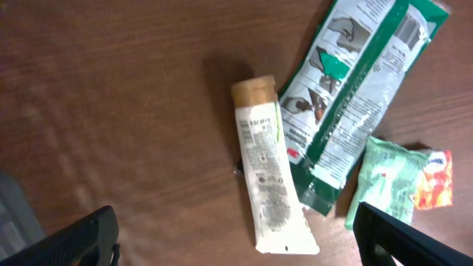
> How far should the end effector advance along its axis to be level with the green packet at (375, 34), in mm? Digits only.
240
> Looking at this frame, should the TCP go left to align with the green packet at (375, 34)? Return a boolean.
False
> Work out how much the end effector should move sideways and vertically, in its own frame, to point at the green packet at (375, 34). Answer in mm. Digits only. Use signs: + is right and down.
[166, -53]
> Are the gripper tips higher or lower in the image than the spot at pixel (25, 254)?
Higher
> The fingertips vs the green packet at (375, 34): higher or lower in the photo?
Lower
